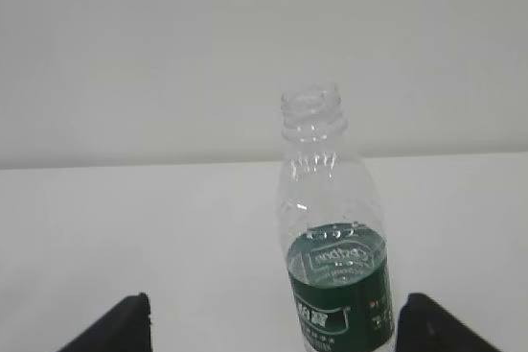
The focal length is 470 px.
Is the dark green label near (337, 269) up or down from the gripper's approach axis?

down

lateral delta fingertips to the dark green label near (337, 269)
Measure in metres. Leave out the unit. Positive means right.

0.038

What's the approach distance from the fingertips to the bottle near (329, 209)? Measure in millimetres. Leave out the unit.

124

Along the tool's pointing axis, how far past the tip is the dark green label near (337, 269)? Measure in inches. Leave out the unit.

4.5

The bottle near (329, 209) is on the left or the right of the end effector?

right

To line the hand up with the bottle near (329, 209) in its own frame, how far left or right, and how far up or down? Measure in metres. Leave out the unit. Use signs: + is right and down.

[0.033, 0.028]

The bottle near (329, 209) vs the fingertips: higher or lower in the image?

higher

